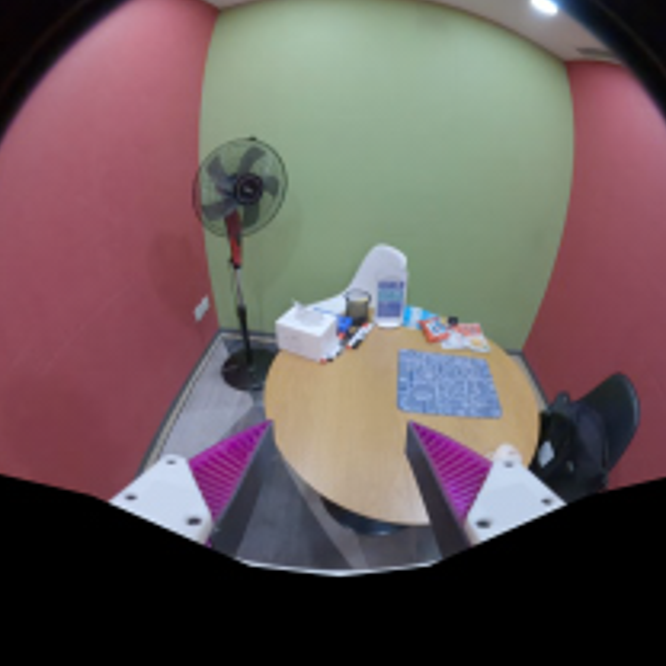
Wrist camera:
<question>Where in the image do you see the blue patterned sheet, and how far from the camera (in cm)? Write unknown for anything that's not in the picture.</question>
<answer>x=446, y=379, 75.0 cm</answer>
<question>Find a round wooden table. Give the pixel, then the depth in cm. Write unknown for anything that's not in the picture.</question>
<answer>x=360, y=414, 65.2 cm</answer>
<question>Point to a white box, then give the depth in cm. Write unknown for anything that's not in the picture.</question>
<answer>x=308, y=328, 77.7 cm</answer>
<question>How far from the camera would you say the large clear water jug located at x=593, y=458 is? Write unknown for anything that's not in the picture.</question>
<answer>unknown</answer>
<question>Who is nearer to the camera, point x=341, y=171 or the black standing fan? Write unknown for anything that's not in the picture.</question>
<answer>The black standing fan.</answer>
